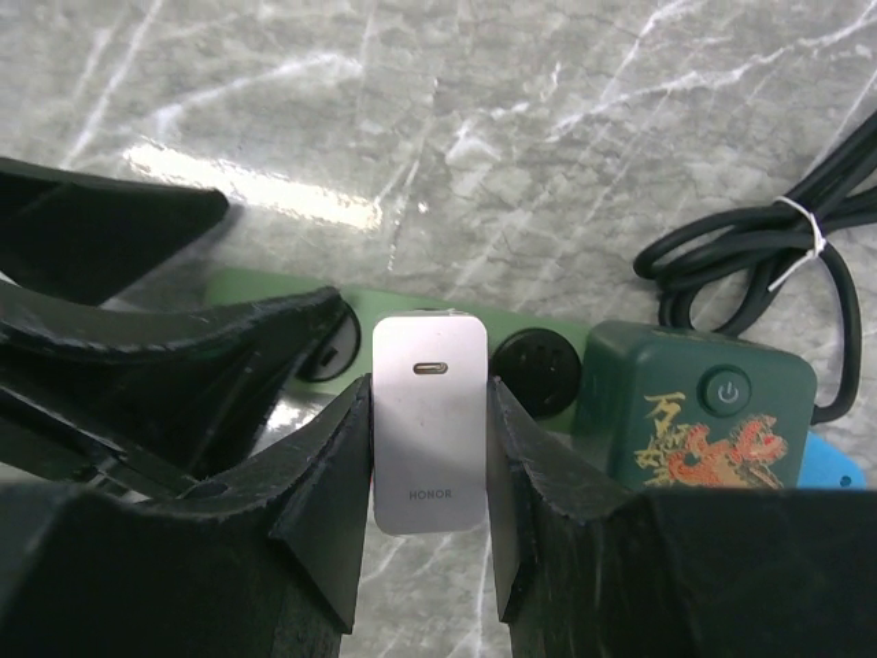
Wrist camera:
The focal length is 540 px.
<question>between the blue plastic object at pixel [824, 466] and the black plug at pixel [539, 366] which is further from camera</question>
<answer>The blue plastic object</answer>
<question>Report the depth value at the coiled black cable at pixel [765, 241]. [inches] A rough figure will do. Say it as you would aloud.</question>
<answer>Nine inches</answer>
